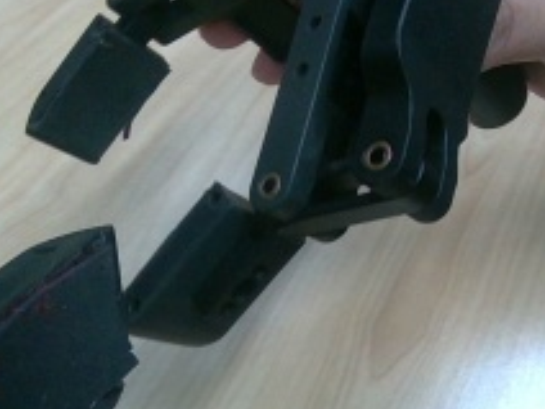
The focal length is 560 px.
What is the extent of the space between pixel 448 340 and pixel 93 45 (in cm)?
18.2

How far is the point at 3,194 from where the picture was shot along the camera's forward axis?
0.960 ft

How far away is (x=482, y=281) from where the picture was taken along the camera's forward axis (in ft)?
0.844

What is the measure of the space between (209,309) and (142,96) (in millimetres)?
92

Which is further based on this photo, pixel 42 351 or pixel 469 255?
pixel 469 255

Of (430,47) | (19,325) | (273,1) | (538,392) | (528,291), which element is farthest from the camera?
(528,291)

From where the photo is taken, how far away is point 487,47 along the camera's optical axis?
0.112m

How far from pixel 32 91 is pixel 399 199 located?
29.2cm

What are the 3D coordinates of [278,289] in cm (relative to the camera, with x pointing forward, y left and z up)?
(25.8, -0.4, -3.9)

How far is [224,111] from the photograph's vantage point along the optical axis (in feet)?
1.060

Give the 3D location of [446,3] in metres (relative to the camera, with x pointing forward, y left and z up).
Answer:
(0.103, -0.032, 0.037)

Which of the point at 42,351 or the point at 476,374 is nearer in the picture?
the point at 42,351

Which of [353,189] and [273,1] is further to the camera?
[273,1]

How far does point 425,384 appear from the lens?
0.756 ft

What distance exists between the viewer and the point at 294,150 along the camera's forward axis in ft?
0.337

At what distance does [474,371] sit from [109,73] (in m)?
0.185

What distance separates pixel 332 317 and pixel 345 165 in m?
0.160

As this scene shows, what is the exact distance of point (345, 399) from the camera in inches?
8.97

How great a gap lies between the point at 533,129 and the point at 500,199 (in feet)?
0.195

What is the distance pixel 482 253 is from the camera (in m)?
0.267

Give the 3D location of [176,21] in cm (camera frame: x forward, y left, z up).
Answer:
(17.1, 2.7, 5.3)

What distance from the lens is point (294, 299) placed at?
25.5cm

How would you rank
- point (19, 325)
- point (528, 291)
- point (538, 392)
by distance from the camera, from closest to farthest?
point (19, 325) → point (538, 392) → point (528, 291)
